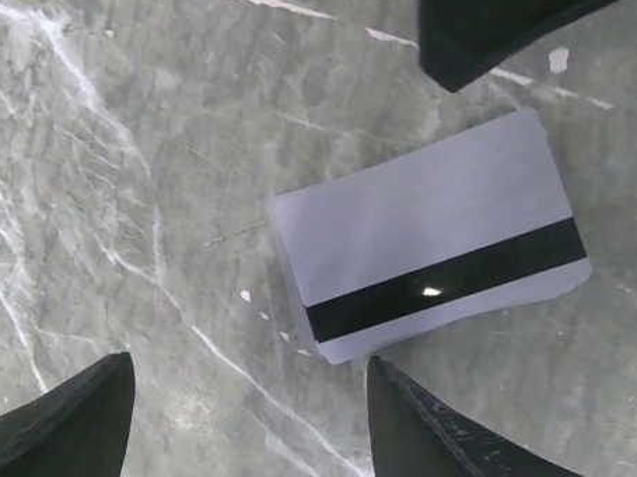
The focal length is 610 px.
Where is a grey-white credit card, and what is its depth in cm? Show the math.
Location: (430, 241)
Opposite edges: (397, 159), (451, 320)
Size in pixels = sqrt((451 - 397)^2 + (320 - 159)^2) = 170 px
Actual size ≈ 5.4 cm
Depth = focal length * actual size / size in pixels = 610 * 5.4 / 170 = 19.4 cm
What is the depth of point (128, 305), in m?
0.239
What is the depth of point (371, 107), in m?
0.205
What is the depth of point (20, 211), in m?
0.252
